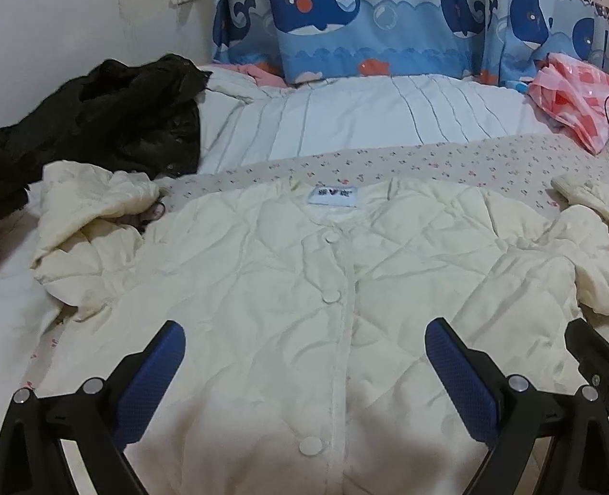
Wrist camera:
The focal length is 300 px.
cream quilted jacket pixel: x=304, y=285
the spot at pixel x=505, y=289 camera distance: 0.203 m
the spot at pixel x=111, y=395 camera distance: 0.063 m
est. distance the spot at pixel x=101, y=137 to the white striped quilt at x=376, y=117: 0.572 m
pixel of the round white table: not in view
